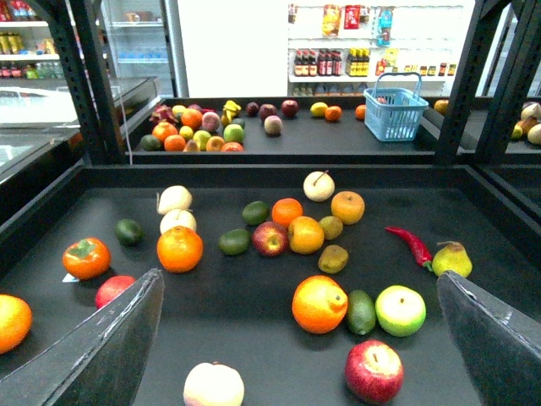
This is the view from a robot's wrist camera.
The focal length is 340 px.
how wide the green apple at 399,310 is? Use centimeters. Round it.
8 cm.
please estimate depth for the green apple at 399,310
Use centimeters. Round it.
57 cm.
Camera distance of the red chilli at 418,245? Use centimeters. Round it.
76 cm.
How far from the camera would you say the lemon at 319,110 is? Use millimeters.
1681 mm.
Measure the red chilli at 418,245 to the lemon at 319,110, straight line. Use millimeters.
1085 mm.
